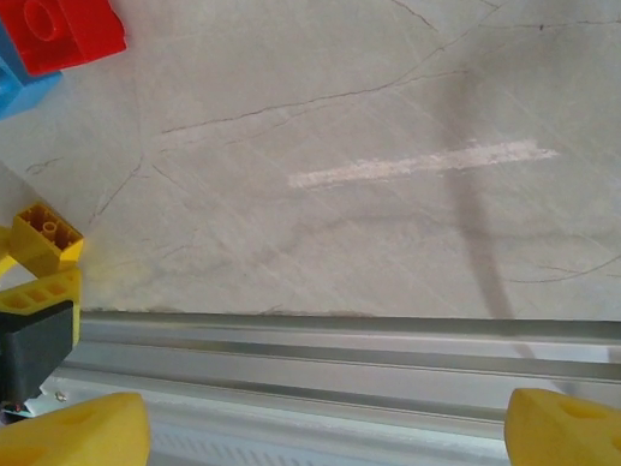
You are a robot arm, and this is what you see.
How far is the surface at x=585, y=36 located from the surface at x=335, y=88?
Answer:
Close to 7.0cm.
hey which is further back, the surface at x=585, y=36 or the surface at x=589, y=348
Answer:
I think the surface at x=589, y=348.
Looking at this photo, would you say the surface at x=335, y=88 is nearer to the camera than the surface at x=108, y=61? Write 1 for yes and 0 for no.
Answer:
1
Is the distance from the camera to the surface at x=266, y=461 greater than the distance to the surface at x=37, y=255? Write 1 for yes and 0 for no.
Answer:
1
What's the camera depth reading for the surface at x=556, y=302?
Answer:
About 15.8cm from the camera.
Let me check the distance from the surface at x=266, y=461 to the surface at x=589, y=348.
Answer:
Straight line: 21.7cm.
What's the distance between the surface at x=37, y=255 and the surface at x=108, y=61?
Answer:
It comes to 12.3cm.
